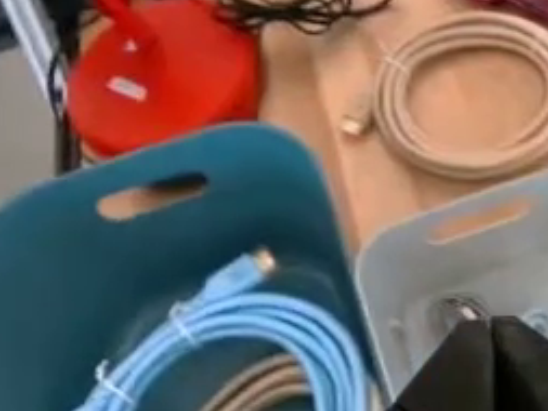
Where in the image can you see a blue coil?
(209, 340)

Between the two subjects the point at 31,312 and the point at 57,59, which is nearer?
the point at 31,312

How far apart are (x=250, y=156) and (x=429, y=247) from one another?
0.344ft

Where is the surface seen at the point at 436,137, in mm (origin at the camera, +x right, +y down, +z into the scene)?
(108, -46, 458)

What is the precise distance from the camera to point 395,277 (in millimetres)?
372

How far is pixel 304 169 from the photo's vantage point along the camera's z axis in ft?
1.16

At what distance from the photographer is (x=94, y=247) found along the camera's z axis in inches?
16.26

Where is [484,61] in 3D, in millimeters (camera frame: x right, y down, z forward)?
(148, -102, 479)

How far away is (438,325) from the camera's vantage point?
0.39 m

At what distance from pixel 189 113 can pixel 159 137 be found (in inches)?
1.03

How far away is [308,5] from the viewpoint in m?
0.54

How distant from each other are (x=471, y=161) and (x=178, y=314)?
0.642ft

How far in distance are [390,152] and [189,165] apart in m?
0.15

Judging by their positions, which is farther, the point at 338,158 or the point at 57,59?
the point at 57,59

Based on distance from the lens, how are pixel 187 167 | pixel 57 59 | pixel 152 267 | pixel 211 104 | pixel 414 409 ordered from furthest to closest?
pixel 57 59
pixel 211 104
pixel 152 267
pixel 187 167
pixel 414 409

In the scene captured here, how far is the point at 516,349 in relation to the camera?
0.283 ft

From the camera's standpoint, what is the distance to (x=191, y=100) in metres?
0.51

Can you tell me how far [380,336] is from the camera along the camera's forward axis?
0.34 meters
